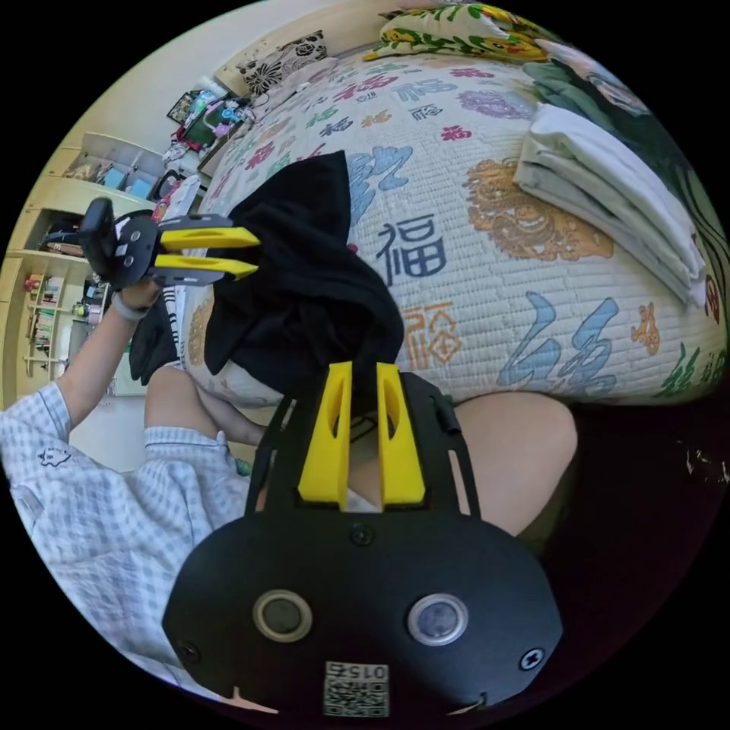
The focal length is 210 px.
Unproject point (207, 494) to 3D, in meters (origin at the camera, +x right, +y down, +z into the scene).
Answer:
(-0.202, 0.163, 0.206)

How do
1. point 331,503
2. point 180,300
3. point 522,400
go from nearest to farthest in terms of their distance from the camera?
point 331,503 → point 522,400 → point 180,300

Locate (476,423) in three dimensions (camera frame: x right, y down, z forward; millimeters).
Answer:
(102, 48, 172)

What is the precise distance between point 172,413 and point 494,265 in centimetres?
57.7

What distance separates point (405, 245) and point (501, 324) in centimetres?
12.3

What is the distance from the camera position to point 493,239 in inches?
6.16

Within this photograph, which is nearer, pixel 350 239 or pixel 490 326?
pixel 490 326

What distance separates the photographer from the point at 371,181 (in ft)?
0.710

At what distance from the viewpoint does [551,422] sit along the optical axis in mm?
140

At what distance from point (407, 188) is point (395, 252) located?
0.304 ft

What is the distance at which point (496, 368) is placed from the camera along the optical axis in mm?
167

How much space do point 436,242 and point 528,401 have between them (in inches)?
6.85

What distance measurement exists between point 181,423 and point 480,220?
571 mm

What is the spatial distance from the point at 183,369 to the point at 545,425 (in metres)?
0.724

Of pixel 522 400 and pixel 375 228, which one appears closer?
pixel 522 400

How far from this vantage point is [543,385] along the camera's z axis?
0.498ft

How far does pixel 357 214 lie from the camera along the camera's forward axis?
0.734 feet

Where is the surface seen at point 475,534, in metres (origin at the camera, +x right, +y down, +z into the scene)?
(0.030, 0.044, 0.042)

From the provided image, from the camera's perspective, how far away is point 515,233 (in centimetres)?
14.7

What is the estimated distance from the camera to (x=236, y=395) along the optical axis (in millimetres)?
369

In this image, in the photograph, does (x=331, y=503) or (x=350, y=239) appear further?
(x=350, y=239)

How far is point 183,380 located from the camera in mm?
422

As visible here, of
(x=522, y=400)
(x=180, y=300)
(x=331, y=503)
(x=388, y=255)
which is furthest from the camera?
(x=180, y=300)
